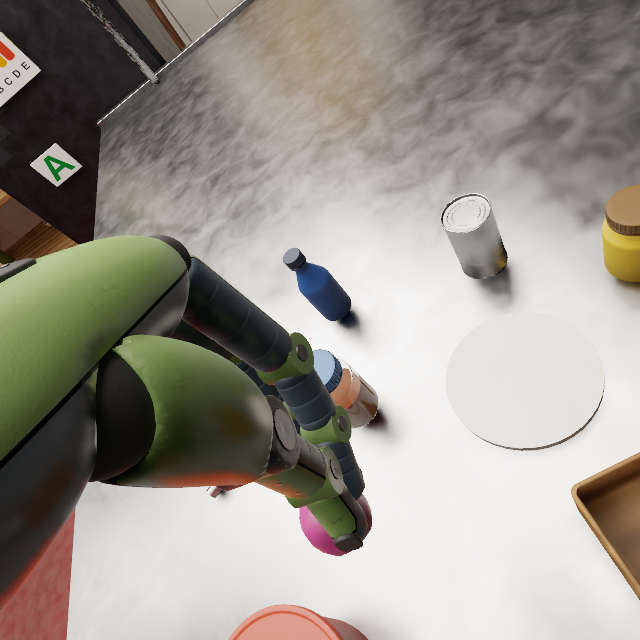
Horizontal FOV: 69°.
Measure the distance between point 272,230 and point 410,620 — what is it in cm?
64.3

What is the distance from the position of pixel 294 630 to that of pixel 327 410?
334mm

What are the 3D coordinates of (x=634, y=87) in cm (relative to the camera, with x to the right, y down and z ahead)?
(41.9, -31.0, 61.8)

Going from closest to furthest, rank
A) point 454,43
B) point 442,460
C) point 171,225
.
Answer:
point 442,460 → point 454,43 → point 171,225

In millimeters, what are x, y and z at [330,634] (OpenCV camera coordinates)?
(9, 261, 384)

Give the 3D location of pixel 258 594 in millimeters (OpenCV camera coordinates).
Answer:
(-69, 309, 522)

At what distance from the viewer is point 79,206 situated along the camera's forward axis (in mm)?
1970

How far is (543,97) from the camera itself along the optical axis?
69.1 centimetres

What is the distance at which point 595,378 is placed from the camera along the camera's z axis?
17.86 inches

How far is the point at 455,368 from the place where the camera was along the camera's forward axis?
0.532 metres

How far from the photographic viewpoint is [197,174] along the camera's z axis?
3.732 ft

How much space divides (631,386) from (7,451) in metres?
0.514

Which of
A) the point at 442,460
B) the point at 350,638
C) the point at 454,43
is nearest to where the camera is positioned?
the point at 350,638

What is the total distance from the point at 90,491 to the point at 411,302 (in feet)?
1.938

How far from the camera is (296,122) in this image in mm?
1024

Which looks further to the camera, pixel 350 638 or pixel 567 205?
pixel 567 205

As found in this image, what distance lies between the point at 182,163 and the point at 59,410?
1.268 meters

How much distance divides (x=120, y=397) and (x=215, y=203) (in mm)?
1003

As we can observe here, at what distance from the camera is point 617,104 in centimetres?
61.8

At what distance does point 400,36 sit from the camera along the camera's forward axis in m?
0.989

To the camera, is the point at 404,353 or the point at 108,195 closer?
the point at 404,353

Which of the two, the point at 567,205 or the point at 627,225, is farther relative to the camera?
the point at 567,205

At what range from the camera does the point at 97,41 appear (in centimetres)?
159.3
